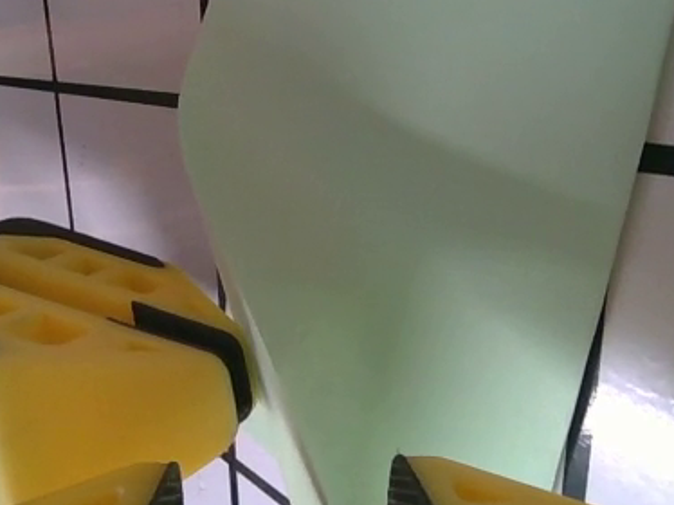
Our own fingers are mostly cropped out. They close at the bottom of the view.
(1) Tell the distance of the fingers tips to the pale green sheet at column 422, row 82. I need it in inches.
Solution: roughly 2.8 inches
